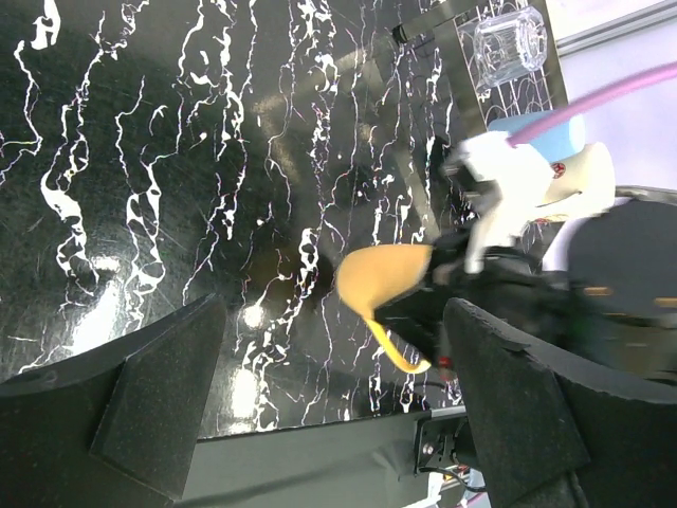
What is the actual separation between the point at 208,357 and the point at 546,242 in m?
0.697

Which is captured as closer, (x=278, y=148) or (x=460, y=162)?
(x=460, y=162)

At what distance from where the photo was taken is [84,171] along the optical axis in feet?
0.964

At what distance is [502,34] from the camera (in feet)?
1.495

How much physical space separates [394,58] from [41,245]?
43.3 centimetres

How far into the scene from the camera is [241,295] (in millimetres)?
377

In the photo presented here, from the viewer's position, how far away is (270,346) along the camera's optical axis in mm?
397

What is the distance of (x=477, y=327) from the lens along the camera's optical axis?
0.121m

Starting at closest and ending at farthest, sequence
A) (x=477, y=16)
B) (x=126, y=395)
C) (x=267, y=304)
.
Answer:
(x=126, y=395) → (x=267, y=304) → (x=477, y=16)

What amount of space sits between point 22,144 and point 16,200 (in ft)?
0.123

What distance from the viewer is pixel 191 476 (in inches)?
13.57

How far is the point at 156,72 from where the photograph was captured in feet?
1.069

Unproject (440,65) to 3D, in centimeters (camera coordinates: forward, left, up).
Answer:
(57.8, -14.2, 27.2)

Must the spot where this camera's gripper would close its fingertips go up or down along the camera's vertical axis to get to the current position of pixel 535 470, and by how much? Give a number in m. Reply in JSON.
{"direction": "down", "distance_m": 0.025}

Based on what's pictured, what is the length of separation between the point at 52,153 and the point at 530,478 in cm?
33.0

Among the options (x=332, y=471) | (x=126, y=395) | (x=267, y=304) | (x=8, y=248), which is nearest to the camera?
(x=126, y=395)

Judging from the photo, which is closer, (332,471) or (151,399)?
(151,399)

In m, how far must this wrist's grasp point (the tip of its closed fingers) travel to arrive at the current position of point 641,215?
0.132

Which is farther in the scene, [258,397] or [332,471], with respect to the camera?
[332,471]

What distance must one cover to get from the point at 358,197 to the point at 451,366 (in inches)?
10.00

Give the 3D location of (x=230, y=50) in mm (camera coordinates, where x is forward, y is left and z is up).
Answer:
(368, 99, 187)

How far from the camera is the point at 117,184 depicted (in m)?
0.308

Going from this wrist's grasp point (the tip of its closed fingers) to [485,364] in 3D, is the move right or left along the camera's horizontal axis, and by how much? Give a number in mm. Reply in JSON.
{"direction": "right", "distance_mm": 42}

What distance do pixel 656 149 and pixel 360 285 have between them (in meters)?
0.707

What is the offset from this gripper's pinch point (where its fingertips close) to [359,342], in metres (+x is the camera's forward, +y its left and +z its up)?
(0.326, -0.024, -0.078)

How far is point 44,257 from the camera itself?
0.279m

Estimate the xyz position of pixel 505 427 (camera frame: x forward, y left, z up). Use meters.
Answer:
(0.101, -0.041, -0.042)
